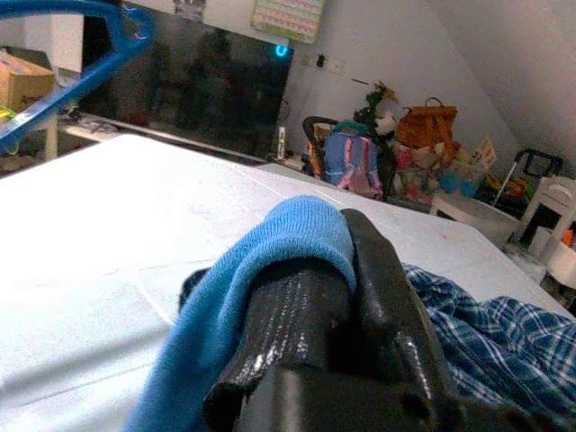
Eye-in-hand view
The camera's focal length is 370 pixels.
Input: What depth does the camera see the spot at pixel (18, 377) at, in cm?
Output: 22.4 cm
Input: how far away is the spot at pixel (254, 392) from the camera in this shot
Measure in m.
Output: 0.062 m
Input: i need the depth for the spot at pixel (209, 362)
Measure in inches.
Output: 2.7 in
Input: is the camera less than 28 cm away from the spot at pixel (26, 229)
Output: no
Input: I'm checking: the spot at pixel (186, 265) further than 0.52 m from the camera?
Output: no
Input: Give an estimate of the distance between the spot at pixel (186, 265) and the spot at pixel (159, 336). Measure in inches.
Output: 4.3 in
